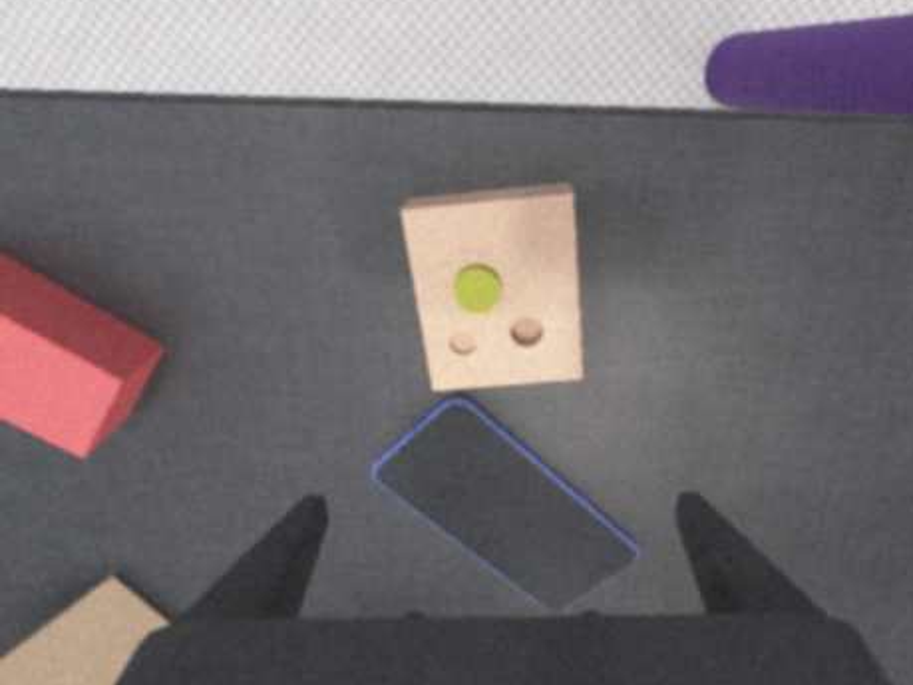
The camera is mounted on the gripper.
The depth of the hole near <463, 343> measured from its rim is 4 millimetres.
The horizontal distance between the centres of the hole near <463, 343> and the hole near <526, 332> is 29 millimetres.
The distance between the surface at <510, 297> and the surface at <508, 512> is 132 millimetres.
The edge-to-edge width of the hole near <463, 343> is 12 millimetres.
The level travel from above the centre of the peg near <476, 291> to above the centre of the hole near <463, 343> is 28 millimetres.
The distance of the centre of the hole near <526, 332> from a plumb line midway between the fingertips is 11 millimetres.
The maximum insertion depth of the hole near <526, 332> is 10 millimetres.
